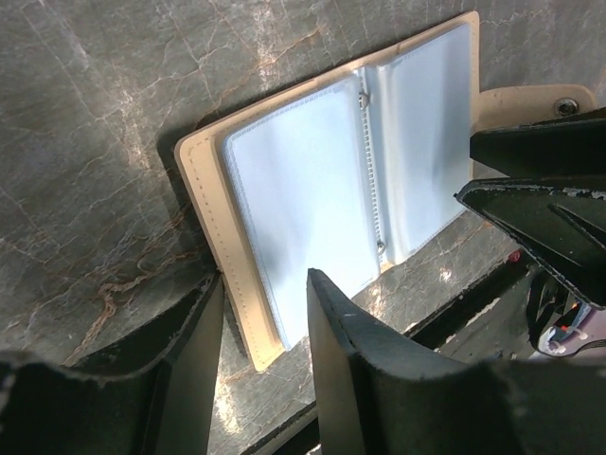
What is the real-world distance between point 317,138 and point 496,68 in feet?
0.428

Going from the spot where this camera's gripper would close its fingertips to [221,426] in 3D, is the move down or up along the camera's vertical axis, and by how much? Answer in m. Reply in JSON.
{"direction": "down", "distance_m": 0.068}

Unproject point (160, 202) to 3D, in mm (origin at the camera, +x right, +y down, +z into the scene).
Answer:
(-45, -8, 126)

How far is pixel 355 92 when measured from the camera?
15.6 centimetres

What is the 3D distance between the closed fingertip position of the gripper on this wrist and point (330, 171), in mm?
49

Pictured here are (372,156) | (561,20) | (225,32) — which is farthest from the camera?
(561,20)

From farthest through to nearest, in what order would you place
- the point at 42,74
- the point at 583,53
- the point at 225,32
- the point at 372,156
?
the point at 583,53 > the point at 372,156 > the point at 225,32 > the point at 42,74

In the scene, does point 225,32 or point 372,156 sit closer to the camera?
point 225,32

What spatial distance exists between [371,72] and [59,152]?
0.112m

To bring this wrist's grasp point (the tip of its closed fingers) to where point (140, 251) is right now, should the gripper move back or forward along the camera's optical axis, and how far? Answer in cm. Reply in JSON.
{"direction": "back", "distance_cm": 2.1}

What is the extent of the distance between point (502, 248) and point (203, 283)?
0.244 metres

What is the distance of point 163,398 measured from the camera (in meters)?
0.058

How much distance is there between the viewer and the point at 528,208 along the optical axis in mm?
187

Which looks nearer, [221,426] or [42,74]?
[42,74]

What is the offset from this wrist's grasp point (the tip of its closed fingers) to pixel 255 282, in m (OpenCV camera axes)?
(-0.004, 0.002, 0.003)

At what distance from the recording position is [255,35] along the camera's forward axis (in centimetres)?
12.9

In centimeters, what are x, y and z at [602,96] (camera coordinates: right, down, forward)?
(22.4, -9.8, 32.4)

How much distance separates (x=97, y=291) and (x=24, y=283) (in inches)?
0.80

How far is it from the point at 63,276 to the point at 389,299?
0.165 meters

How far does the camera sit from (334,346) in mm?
83

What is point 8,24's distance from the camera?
0.291ft

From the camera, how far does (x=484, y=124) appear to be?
22.0cm

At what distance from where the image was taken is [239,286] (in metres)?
0.148

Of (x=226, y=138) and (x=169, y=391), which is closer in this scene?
(x=169, y=391)

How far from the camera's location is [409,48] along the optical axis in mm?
168

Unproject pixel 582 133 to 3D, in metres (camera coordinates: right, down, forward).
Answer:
(0.124, -0.042, 0.192)

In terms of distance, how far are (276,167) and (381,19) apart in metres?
0.074
